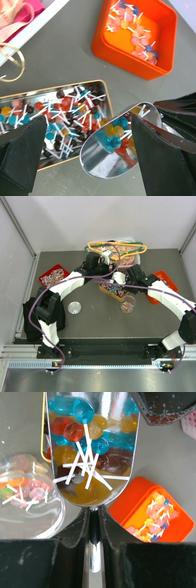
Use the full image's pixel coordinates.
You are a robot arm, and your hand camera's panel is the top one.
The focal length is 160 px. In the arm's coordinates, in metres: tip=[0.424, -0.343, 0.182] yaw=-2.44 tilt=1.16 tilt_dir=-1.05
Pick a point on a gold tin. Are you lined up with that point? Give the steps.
Gold tin: at (37, 92)
Going straight down, the gripper lands at: (59, 128)
Offset right in the image ≈ -0.042 m
Offset up in the image ≈ 0.056 m
Image right, in the arm's axes = (cos(yaw), sin(yaw)) = (cos(-2.44), sin(-2.44)) = (-0.764, -0.645)
Image up, in the arm's axes = (-sin(yaw), cos(yaw)) = (0.645, -0.764)
Move = offset right * image right + offset up * image up = -0.042 * (-0.764, -0.645) + 0.056 * (0.645, -0.764) = (0.068, -0.016) m
New position = tip + move = (0.424, -0.343) + (0.068, -0.016) = (0.492, -0.359) m
Length of the move = sqrt(0.068^2 + (-0.016)^2) = 0.070 m
Lined up (within 0.02 m)? 0.070 >= 0.02, so no
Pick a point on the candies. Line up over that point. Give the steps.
Candies: at (64, 116)
Going straight down, the gripper lands at: (59, 128)
Offset right in the image ≈ 0.007 m
Offset up in the image ≈ 0.021 m
Image right, in the arm's axes = (cos(yaw), sin(yaw)) = (cos(-2.44), sin(-2.44)) = (-0.764, -0.645)
Image up, in the arm's axes = (-sin(yaw), cos(yaw)) = (0.645, -0.764)
Move = offset right * image right + offset up * image up = 0.007 * (-0.764, -0.645) + 0.021 * (0.645, -0.764) = (0.008, -0.021) m
New position = tip + move = (0.424, -0.343) + (0.008, -0.021) = (0.432, -0.364) m
Length of the move = sqrt(0.008^2 + (-0.021)^2) = 0.022 m
Lined up before the move (within 0.02 m)? 0.022 >= 0.02, so no
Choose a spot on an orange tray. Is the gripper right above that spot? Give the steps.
Orange tray: at (130, 61)
Going straight down, the gripper lands at: (59, 128)
Offset right in the image ≈ 0.142 m
Offset up in the image ≈ 0.142 m
Image right, in the arm's axes = (cos(yaw), sin(yaw)) = (cos(-2.44), sin(-2.44)) = (-0.764, -0.645)
Image up, in the arm's axes = (-sin(yaw), cos(yaw)) = (0.645, -0.764)
Move = offset right * image right + offset up * image up = 0.142 * (-0.764, -0.645) + 0.142 * (0.645, -0.764) = (-0.017, -0.200) m
New position = tip + move = (0.424, -0.343) + (-0.017, -0.200) = (0.407, -0.543) m
Length of the move = sqrt((-0.017)^2 + (-0.200)^2) = 0.201 m
Lined up (within 0.02 m)? 0.201 >= 0.02, so no
